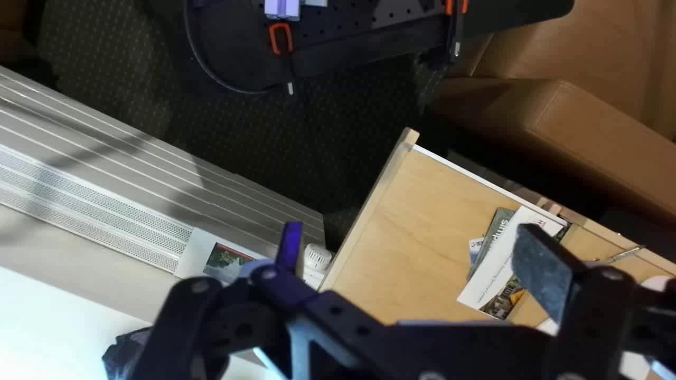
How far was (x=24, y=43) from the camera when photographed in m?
1.180

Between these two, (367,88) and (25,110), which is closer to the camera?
(25,110)

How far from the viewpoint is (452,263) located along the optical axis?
0.738 metres

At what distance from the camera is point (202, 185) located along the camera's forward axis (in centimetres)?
99.2

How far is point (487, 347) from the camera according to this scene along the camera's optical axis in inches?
3.49

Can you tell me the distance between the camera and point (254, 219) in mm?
944

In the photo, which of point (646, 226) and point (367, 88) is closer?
point (646, 226)

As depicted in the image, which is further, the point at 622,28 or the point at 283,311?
the point at 622,28

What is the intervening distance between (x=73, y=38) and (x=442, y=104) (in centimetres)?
117.1

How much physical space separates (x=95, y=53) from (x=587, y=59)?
1.443m

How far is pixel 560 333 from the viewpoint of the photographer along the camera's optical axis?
0.276 ft

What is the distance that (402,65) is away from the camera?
127.1 centimetres

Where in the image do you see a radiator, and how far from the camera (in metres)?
(89, 174), 0.771 metres

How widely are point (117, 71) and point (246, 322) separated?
1.385 meters

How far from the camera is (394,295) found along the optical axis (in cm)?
74.8

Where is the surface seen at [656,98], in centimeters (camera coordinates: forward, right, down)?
(107.6, 87.7, -25.9)

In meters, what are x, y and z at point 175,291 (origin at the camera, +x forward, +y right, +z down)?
(0.105, -0.045, 0.027)

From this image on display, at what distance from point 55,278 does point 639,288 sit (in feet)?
2.539
